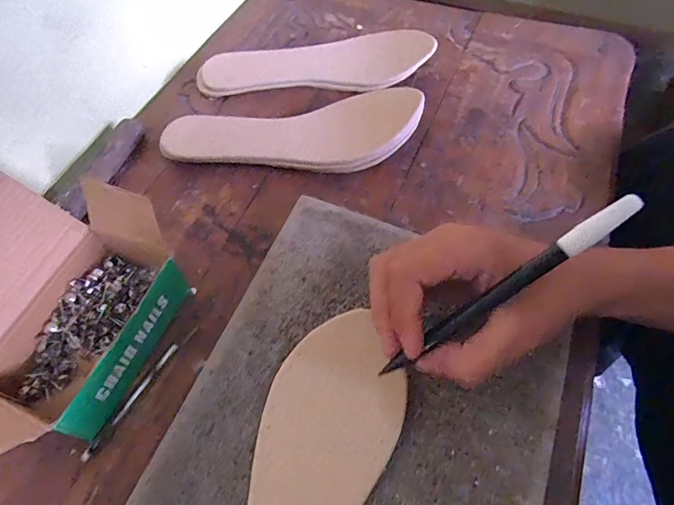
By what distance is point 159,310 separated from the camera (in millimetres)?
298

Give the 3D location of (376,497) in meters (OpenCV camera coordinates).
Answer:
(0.023, 0.139, 0.246)

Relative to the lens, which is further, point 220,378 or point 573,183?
point 573,183

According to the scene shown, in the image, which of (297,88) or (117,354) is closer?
(117,354)

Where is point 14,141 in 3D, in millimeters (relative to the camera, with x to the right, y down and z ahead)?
(-257, -88, 339)

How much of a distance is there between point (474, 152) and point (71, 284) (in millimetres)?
351

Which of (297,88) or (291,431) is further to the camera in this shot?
(297,88)

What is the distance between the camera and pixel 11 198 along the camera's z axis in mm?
277

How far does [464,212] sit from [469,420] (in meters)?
0.174

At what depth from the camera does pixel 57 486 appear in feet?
0.893

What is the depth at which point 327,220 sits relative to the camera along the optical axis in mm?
346

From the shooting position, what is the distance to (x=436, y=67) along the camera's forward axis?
18.39 inches

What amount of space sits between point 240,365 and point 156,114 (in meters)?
0.300

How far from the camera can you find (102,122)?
1.346ft

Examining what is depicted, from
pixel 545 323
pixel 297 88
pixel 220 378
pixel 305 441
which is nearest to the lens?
pixel 545 323

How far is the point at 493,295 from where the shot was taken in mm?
218

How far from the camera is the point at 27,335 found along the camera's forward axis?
29.0 centimetres

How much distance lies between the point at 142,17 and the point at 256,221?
0.838 ft

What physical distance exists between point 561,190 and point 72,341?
0.405 meters

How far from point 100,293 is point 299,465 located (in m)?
0.185

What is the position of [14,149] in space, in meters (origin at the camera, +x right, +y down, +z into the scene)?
(-0.258, -0.082, 0.341)

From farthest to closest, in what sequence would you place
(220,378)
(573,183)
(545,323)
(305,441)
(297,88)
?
(297,88), (573,183), (220,378), (305,441), (545,323)

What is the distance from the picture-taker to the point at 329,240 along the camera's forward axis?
0.337 metres
